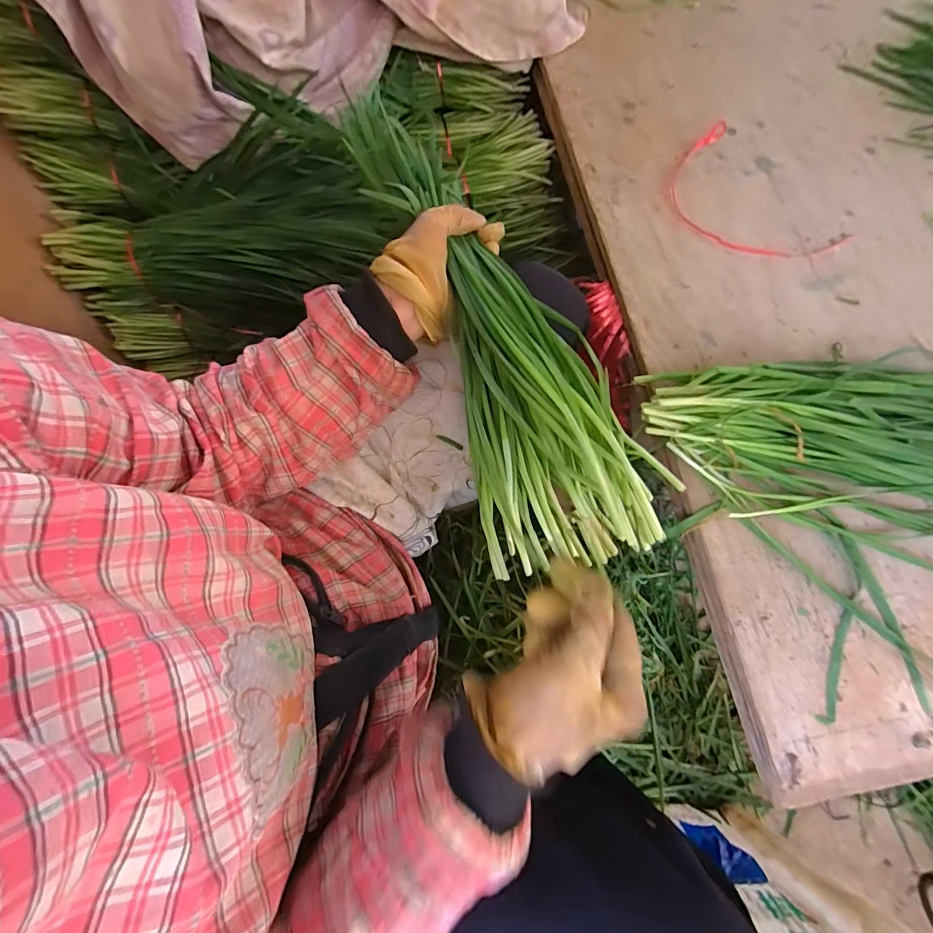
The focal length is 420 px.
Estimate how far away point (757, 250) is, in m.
0.45
